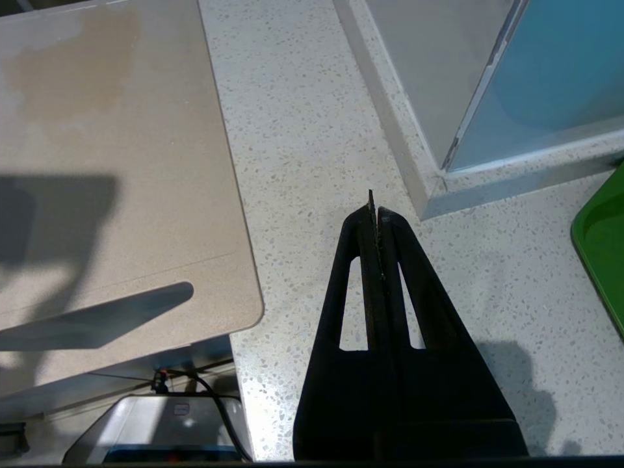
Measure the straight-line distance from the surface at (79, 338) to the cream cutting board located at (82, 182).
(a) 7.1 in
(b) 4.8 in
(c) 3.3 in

b

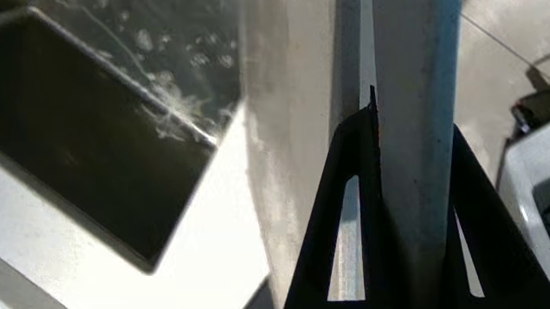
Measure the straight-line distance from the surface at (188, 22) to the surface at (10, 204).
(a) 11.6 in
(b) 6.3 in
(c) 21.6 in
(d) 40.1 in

a

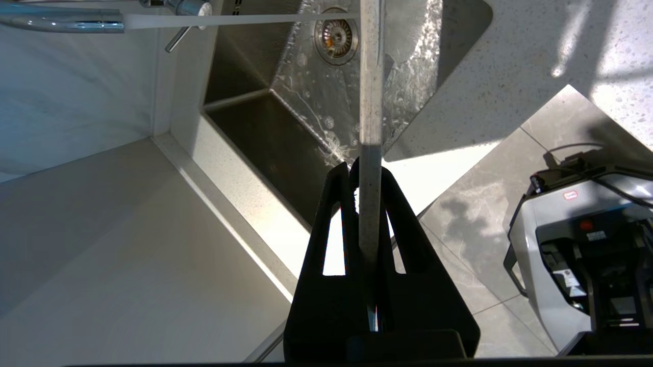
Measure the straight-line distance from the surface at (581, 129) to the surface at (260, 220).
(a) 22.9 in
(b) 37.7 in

b

